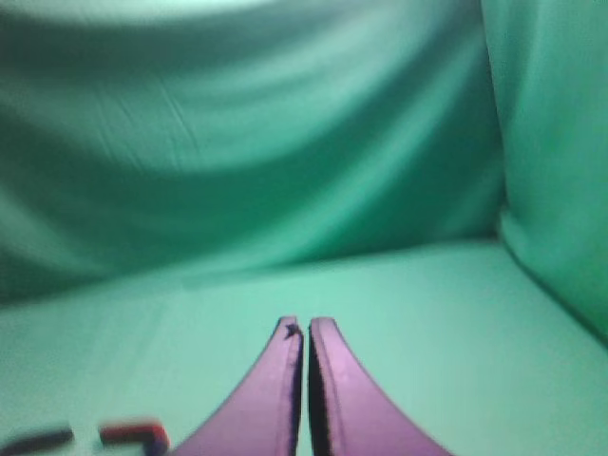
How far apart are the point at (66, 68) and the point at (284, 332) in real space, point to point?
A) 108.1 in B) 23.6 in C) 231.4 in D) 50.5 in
B)
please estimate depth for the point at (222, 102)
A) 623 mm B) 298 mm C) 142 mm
A)
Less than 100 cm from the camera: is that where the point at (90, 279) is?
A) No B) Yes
B)
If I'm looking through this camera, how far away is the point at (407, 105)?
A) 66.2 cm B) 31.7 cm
A)
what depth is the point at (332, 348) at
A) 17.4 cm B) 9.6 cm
B)
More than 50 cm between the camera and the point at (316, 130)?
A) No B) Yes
B)
